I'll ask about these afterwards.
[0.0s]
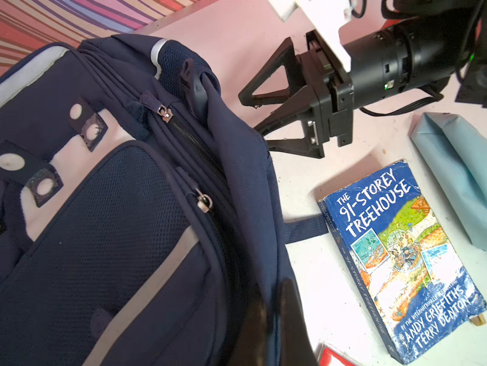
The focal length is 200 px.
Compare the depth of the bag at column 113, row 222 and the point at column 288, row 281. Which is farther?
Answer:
the bag at column 113, row 222
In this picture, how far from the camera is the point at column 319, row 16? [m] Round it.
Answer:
0.13 metres
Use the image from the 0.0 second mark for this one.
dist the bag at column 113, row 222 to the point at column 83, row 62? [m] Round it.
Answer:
0.17 metres
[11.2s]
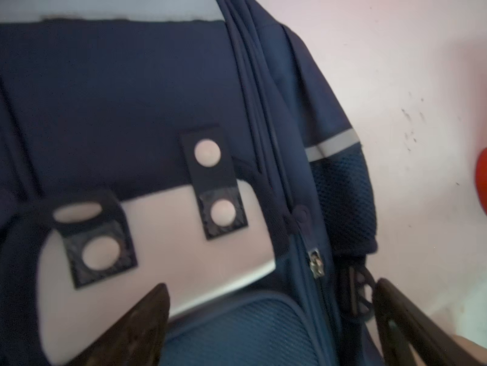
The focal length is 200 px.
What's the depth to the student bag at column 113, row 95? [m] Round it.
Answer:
0.12 metres
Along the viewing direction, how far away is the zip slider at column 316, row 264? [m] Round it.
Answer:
0.14 metres
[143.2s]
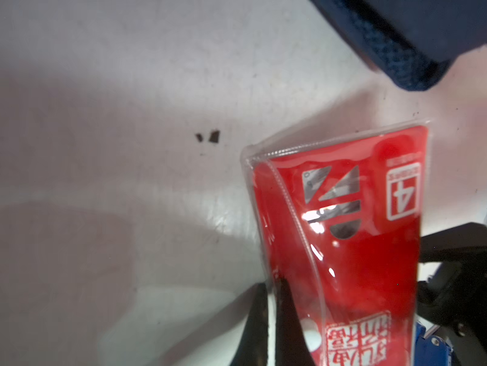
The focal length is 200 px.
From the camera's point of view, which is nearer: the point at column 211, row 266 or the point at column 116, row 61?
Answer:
the point at column 116, row 61
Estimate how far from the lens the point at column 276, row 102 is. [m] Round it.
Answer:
0.07 metres
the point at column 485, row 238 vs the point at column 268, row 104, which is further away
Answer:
the point at column 485, row 238
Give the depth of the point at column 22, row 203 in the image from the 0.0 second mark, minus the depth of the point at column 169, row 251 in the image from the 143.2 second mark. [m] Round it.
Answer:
0.13 metres
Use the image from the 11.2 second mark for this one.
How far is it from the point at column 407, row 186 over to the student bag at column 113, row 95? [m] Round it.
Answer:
0.28 metres
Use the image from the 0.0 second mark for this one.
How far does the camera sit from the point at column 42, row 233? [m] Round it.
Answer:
0.17 metres
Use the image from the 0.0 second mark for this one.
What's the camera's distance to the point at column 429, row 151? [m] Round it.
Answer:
0.30 metres
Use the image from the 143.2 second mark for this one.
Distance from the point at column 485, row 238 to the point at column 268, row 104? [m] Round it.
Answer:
0.14 metres
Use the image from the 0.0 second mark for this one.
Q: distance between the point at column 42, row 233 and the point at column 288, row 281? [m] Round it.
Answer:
0.19 metres
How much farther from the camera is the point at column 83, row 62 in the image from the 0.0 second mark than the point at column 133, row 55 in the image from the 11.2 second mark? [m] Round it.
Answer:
0.10 metres
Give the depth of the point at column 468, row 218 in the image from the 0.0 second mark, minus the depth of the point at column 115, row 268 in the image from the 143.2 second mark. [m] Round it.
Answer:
0.19 metres
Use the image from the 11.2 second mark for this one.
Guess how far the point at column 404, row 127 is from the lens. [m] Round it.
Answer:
0.23 metres
